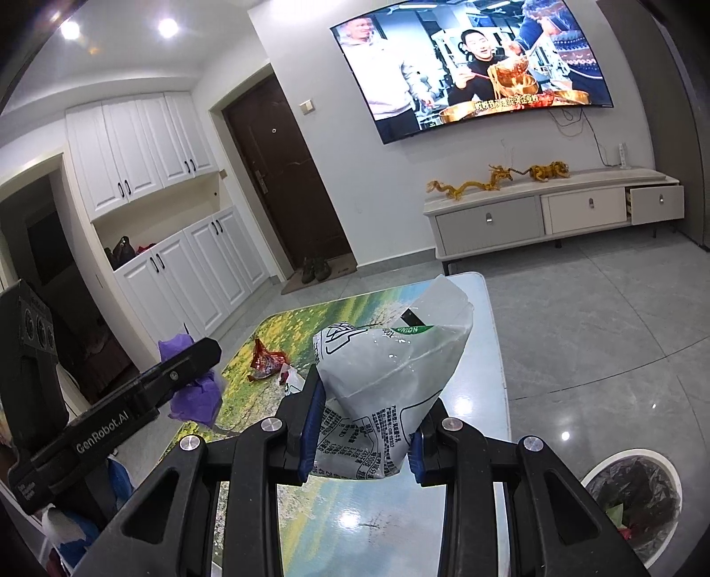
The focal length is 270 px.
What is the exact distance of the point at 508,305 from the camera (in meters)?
1.094

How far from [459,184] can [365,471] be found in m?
1.647

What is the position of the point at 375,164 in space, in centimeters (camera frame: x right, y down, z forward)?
(8.9, -83.8, 152.4)

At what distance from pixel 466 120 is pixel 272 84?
6.116ft

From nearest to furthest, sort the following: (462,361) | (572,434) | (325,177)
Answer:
(462,361) < (572,434) < (325,177)

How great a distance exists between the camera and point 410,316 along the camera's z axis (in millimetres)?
95

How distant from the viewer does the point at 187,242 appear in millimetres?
1843

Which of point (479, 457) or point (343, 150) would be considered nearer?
point (479, 457)

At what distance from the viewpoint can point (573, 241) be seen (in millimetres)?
1268

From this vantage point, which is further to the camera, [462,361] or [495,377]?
[462,361]

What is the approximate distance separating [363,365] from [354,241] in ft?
6.061

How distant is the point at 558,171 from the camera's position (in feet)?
3.602

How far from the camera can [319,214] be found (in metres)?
2.460

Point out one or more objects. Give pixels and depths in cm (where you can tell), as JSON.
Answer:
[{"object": "white printed plastic bag", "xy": [395, 360], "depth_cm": 8.0}, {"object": "round white trash bin", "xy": [630, 493]}]

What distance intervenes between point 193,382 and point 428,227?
169.1cm

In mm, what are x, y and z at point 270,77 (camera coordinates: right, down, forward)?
(-847, -2085, 1798)

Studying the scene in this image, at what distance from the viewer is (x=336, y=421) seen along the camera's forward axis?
0.103 m

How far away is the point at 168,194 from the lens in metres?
1.793
